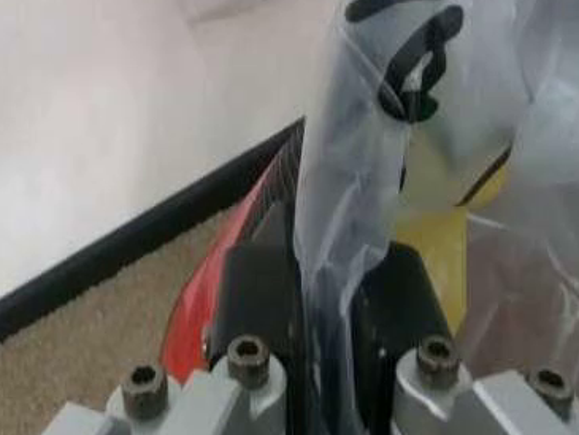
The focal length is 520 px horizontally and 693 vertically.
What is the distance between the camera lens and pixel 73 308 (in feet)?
1.821

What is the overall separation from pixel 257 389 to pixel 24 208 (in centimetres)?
44.2

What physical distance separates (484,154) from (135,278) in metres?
0.495

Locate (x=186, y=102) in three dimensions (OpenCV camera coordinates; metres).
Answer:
(-0.094, -0.078, 0.468)

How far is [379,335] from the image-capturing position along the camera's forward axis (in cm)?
9.6

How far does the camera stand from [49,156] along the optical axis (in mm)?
434

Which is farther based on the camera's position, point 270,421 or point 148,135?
point 148,135

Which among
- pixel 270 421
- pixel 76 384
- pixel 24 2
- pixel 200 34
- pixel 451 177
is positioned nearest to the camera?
pixel 270 421

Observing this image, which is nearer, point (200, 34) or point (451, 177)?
point (451, 177)

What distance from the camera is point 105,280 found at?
56.4 cm

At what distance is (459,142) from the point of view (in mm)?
117

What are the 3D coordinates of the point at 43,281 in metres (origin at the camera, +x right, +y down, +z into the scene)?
(-0.259, 0.051, 0.529)

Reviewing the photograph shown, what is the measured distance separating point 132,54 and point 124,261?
21.0cm

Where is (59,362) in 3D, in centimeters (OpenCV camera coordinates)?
(-24.5, 11.6, 53.4)

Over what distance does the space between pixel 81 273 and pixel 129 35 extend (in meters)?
0.234

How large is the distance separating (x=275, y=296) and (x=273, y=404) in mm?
21

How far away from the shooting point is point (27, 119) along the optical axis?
401 mm

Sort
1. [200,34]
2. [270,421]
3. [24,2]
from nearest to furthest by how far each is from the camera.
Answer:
1. [270,421]
2. [24,2]
3. [200,34]

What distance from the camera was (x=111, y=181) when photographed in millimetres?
489

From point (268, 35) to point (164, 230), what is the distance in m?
0.204

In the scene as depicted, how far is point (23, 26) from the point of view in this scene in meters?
0.353

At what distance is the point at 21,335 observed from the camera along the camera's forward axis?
54.8cm

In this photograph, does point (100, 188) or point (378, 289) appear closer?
point (378, 289)
